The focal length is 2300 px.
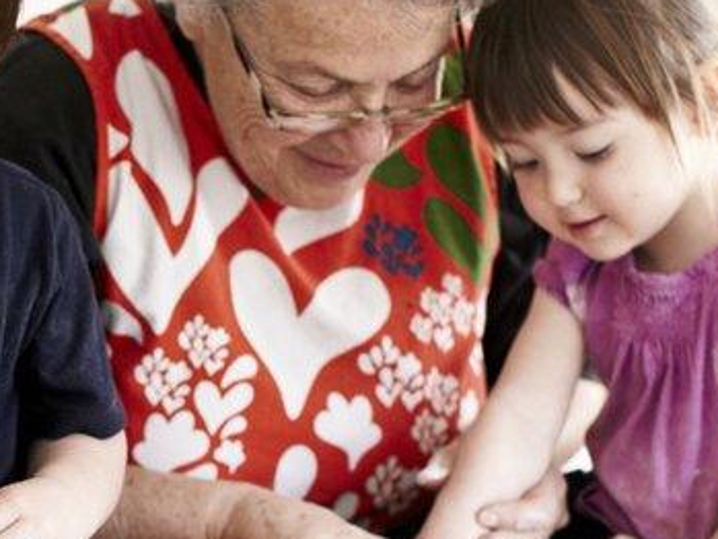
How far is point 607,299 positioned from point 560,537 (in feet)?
0.60

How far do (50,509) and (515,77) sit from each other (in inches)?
18.5

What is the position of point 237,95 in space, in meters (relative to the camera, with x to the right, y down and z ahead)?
(-0.09, -0.13, 1.69)

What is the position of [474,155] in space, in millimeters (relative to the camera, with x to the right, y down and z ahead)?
(91, -91, 1868)

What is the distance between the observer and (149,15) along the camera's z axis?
178 cm

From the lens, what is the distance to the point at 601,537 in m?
1.74

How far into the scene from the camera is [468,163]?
6.11 ft

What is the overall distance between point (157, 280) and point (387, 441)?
9.1 inches

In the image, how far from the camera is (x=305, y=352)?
1.75 meters

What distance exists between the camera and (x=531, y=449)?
1726mm

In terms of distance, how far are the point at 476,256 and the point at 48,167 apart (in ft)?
1.24

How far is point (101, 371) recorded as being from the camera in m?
1.48

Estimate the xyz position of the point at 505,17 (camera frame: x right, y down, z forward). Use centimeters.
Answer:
(10, -18, 164)

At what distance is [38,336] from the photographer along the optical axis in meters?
1.45

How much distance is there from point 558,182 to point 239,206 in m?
0.25

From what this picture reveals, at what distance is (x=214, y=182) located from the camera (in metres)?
1.73

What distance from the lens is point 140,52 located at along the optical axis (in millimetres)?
1743

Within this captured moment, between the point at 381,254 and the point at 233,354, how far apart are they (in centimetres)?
16
